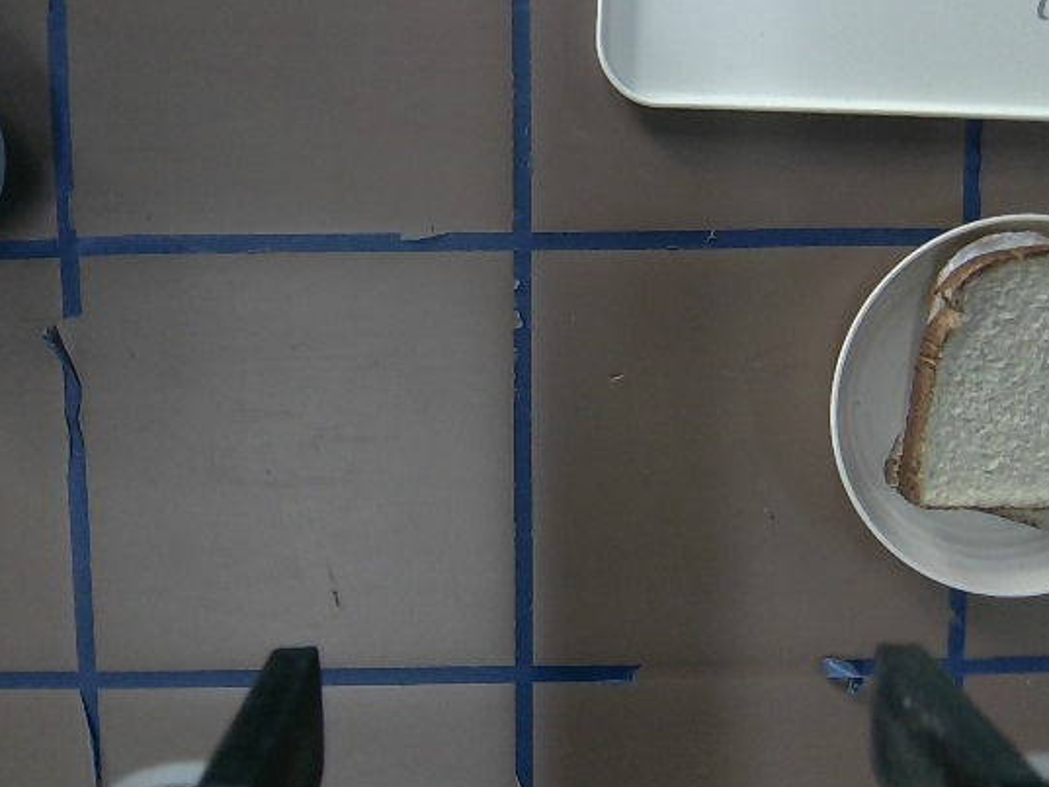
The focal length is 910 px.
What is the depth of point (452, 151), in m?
0.477
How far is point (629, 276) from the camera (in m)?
0.483
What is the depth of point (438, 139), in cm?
47.6
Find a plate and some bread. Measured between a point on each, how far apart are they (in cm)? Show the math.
Plate: pixel (985, 555), depth ≈ 48.5 cm
Bread: pixel (1028, 356), depth ≈ 44.3 cm
Offset in the image plane ≈ 10.7 cm
Depth offset = 48.5 − 44.3 = 4.2 cm
Distance = √(offset in the image plane² + depth offset²) = √(10.7² + 4.2²) = 11.5 cm
